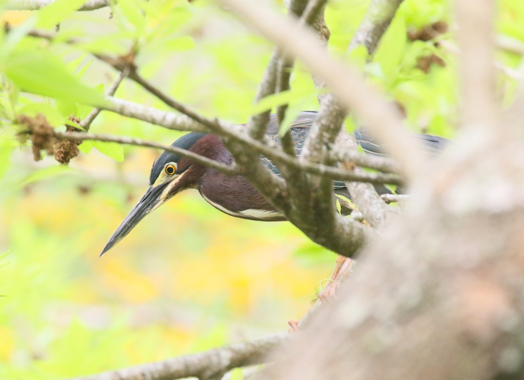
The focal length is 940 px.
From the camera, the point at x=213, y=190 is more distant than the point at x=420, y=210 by 353mm.
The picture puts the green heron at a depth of 651mm.
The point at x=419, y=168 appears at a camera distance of 313mm.
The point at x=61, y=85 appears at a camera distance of 330mm.
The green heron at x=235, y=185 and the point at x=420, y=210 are 349mm apart.
